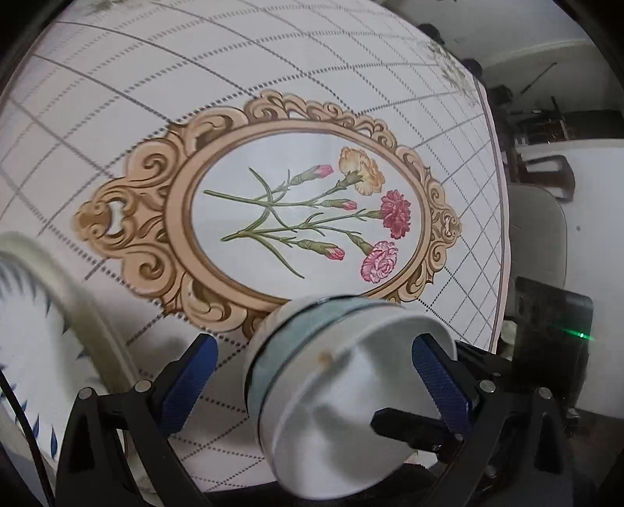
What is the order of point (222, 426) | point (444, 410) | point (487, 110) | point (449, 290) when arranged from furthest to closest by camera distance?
point (487, 110), point (449, 290), point (222, 426), point (444, 410)

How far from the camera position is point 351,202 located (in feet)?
0.63

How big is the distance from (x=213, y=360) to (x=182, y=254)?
0.242ft

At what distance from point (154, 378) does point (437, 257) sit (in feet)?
0.99

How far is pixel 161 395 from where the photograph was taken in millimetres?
61

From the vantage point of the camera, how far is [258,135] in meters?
0.15

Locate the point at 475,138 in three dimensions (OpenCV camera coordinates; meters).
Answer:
(0.281, -0.220, 0.299)

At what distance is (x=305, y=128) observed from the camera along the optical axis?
16.9cm

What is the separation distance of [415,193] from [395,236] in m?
0.06

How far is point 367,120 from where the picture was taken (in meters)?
0.19

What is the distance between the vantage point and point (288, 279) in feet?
0.57

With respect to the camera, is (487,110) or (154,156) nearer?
(154,156)

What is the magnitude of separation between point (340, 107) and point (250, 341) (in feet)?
0.68

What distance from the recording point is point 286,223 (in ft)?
0.55

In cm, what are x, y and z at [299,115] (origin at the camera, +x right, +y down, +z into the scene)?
(-1.2, -12.1, 16.5)

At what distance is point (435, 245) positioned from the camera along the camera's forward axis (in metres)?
0.25

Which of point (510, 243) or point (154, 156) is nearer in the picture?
point (154, 156)
